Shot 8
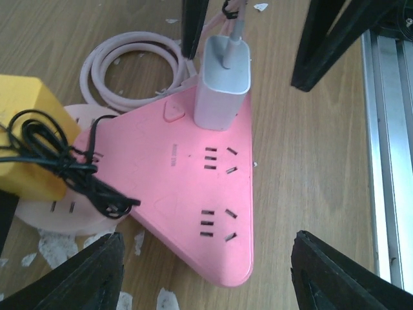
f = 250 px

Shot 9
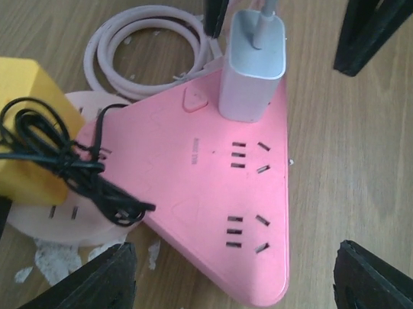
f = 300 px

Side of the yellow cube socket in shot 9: left.
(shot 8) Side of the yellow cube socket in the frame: left.
